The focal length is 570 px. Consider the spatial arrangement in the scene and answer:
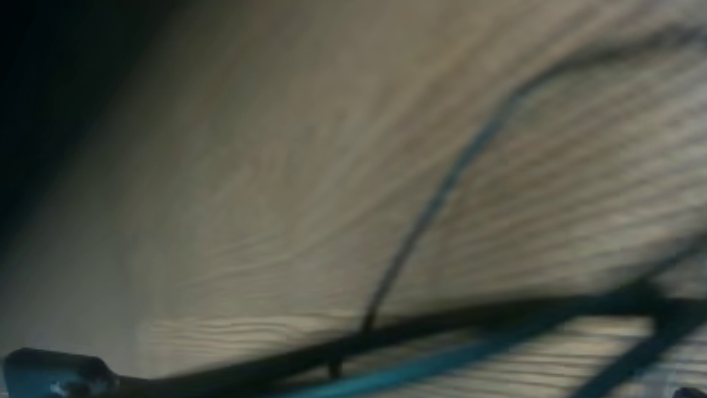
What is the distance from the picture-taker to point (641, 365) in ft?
0.64

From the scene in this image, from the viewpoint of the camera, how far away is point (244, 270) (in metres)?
0.48

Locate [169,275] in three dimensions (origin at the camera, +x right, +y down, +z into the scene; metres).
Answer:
(-0.210, 0.088, 0.660)

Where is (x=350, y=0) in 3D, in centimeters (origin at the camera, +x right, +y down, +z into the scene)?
(-0.2, -11.5, 33.1)

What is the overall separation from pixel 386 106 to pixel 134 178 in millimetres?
543

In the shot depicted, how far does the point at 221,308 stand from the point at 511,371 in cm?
34.6

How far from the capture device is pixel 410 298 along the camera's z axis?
30.1cm

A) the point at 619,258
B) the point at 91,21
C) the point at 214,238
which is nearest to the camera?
the point at 619,258

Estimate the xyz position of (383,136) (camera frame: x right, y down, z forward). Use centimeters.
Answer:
(1.7, -3.4, 31.2)

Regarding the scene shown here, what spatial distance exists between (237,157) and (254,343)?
6.15 inches

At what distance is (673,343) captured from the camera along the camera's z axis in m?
0.18

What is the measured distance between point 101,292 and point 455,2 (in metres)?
0.79

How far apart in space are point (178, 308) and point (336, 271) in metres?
0.35

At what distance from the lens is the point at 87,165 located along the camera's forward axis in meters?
0.82

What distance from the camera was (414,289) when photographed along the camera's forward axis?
0.981 feet

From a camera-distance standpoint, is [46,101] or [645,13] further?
[46,101]

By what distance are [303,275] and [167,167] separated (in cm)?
30.5

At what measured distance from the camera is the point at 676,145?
0.592 feet

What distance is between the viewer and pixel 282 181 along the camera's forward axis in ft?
1.36

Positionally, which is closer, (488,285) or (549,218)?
(549,218)

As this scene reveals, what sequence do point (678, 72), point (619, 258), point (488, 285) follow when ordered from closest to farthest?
point (678, 72)
point (619, 258)
point (488, 285)

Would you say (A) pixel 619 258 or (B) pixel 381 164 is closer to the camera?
(A) pixel 619 258

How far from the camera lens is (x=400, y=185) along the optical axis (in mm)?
303
